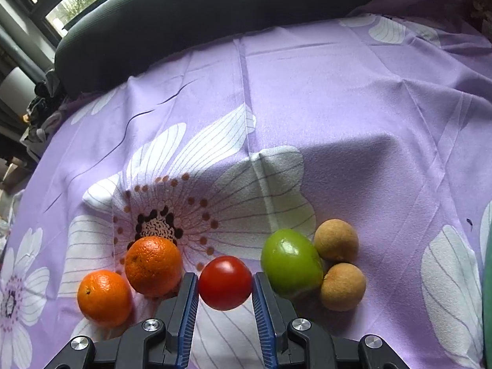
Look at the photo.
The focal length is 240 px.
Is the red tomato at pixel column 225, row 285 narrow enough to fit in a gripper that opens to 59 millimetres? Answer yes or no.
Yes

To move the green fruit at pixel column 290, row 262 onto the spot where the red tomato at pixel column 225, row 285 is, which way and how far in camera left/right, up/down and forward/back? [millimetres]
33 millimetres to the left, then 9 millimetres down, then 8 millimetres back

